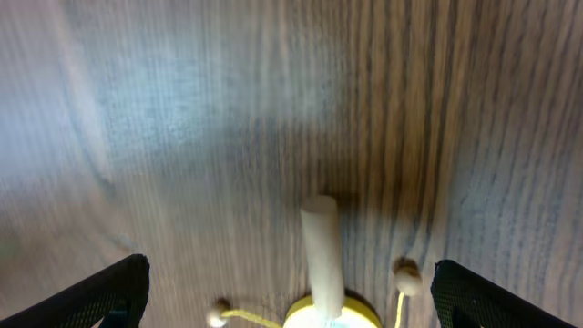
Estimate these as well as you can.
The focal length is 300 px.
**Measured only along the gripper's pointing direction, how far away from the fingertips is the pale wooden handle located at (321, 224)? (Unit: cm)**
2.6 centimeters

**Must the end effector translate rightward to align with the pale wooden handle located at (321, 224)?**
yes

